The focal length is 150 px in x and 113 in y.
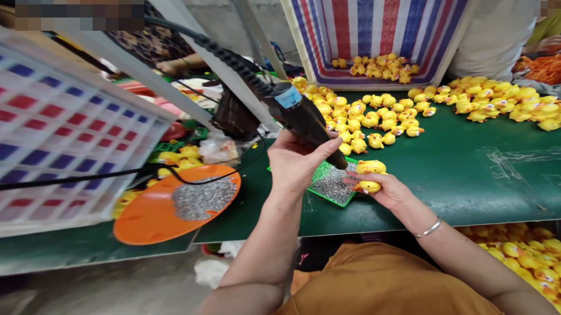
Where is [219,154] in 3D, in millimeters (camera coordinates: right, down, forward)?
(-151, -13, 577)

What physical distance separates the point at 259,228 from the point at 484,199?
1.557 feet

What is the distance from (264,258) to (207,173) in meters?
0.387

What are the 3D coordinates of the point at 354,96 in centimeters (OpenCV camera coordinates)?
(33.6, -40.9, 70.2)

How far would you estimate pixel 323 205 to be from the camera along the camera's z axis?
14.79 inches

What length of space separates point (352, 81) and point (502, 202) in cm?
88.9

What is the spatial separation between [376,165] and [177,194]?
52.2cm

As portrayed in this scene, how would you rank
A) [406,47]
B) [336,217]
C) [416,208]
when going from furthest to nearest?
[406,47]
[336,217]
[416,208]

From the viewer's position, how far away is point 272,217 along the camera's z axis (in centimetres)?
23.5

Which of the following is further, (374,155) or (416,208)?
(374,155)

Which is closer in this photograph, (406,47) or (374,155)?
(374,155)

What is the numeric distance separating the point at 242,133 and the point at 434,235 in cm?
58.3

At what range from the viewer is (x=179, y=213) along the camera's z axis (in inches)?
21.23

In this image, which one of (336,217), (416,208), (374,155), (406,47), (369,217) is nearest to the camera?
(416,208)

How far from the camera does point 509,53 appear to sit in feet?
0.845

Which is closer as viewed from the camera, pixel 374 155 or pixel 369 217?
pixel 369 217

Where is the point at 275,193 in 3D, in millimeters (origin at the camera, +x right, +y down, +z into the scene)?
(-4, 60, 223)

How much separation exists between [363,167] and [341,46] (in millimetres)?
1073

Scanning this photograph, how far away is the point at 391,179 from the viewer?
0.744ft

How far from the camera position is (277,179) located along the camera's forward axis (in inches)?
8.48

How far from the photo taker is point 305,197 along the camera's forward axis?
414 mm

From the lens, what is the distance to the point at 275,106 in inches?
6.20

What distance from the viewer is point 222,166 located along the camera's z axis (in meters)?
0.571
